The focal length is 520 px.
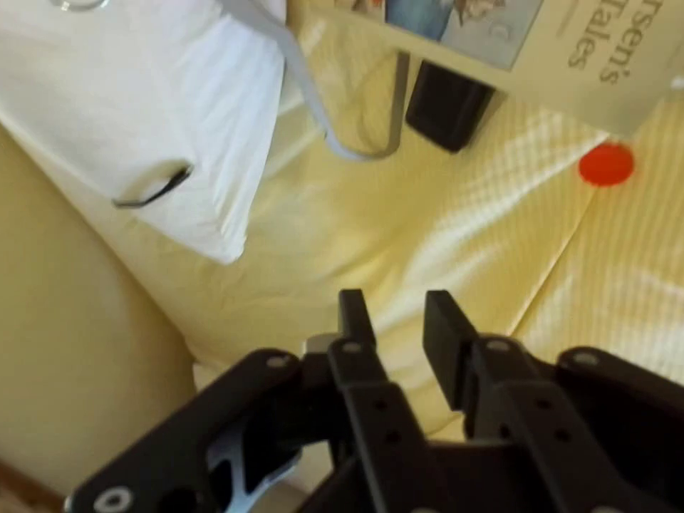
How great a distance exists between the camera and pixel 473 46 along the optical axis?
295 millimetres

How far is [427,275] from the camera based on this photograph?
0.536 metres

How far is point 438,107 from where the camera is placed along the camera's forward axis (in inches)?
14.75

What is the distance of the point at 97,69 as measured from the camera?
0.354m

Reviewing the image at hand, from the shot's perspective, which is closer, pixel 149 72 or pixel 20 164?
pixel 149 72

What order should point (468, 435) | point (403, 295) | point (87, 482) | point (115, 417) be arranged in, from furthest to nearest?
point (115, 417)
point (403, 295)
point (468, 435)
point (87, 482)

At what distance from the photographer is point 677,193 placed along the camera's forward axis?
35.0 centimetres

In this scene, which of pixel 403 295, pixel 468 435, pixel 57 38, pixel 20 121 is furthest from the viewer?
pixel 403 295

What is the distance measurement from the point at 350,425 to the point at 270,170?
1.631ft

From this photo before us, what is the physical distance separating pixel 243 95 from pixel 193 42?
3.22 inches

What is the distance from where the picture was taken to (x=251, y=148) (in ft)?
1.640

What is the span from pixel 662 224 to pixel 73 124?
43.9 centimetres

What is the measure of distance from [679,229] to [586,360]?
299mm

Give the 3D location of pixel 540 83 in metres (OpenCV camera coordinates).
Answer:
(0.105, -0.092, 0.287)

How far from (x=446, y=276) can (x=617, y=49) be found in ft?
0.950

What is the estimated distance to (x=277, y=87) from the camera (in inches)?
18.18

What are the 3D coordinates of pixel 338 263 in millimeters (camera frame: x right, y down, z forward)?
(-5, 9, 617)

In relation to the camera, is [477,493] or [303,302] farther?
[303,302]

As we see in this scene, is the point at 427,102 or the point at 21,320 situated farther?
the point at 21,320

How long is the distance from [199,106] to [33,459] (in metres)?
1.075

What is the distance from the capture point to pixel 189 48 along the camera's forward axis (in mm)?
361

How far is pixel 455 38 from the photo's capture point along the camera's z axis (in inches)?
11.74

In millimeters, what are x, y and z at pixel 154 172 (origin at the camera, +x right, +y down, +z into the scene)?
(-169, -76, 460)
